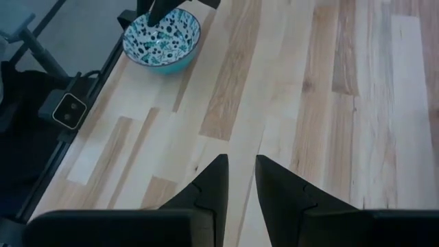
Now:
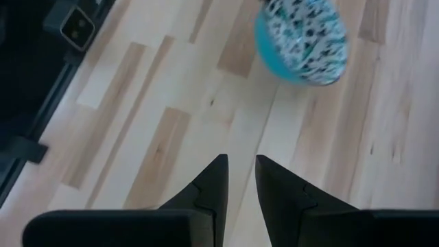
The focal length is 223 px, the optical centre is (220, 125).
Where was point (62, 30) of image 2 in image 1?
[54, 115]
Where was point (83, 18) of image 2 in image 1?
[75, 102]
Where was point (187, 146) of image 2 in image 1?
hidden
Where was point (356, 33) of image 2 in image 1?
[330, 88]
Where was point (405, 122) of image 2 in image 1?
[393, 172]
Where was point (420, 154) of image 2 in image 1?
[417, 206]
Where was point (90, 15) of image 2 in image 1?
[82, 98]
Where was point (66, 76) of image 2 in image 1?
[58, 154]
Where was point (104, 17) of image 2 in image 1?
[96, 96]
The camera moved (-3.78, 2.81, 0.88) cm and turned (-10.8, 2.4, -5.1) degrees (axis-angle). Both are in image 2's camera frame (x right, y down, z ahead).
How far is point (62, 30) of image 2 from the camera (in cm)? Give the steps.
Same point in image 1: (54, 115)
Lens distortion: small
Without the rotation = (54, 115) rotated by (10.8, -2.4, 5.1) degrees = (37, 55)
Shift in x = 37 − 62 = -25 px
Pixels from centre = 37 − 220 = -183 px
Depth = (focal length × move right − pixels from centre × move ahead) ÷ shift = (223 × (-3.78) − (-183) × 0.88) ÷ (-25) = (-842.94 − (-161.04)) ÷ (-25) = -681.9 ÷ (-25) = 27.3 cm
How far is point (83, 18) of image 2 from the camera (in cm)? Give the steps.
Same point in image 1: (75, 102)
Lens distortion: small
Without the rotation = (75, 102) rotated by (10.8, -2.4, 5.1) degrees = (59, 42)
Shift in x = 59 − 83 = -24 px
Pixels from centre = 59 − 220 = -161 px
Depth = (focal length × move right − pixels from centre × move ahead) ÷ shift = (223 × (-3.78) − (-161) × 0.88) ÷ (-24) = (-842.94 − (-141.68)) ÷ (-24) = -701.26 ÷ (-24) = 29.2 cm
